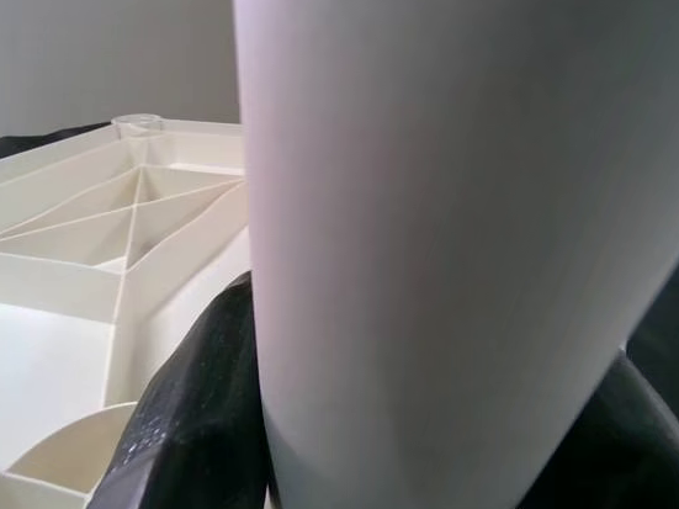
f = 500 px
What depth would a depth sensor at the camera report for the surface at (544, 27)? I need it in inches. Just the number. 1.5
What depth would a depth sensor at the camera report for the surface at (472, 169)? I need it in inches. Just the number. 1.8
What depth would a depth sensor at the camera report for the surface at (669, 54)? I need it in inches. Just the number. 1.6
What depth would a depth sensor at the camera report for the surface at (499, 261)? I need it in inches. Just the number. 2.0
